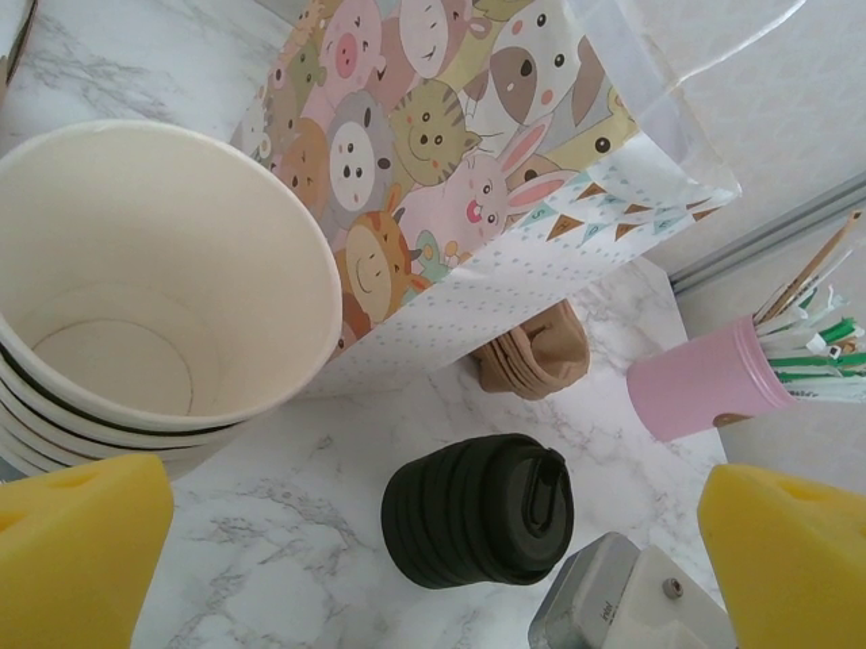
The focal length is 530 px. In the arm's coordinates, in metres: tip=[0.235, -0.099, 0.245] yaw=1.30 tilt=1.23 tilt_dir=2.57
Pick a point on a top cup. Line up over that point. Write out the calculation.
Top cup: at (169, 284)
Going straight down, the gripper lands at: (115, 603)
Gap right in the image ≈ -0.041 m (measured parallel to the ground, though from here the point appears right of the landing spot)
Gap up in the image ≈ 0.090 m
Image right, in the arm's axes = (cos(yaw), sin(yaw)) = (cos(1.30), sin(1.30)) = (0.267, 0.964)
Image up, in the arm's axes = (-sin(yaw), cos(yaw)) = (-0.964, 0.267)
Move = gap right * image right + gap up * image up = -0.041 * (0.267, 0.964) + 0.090 * (-0.964, 0.267) = (-0.098, -0.015) m
New position = tip + move = (0.235, -0.099) + (-0.098, -0.015) = (0.137, -0.114) m
Distance to move = sqrt((-0.098)^2 + (-0.015)^2) = 0.099 m
Lined up before the move (within 0.02 m)? 0.099 >= 0.02, so no
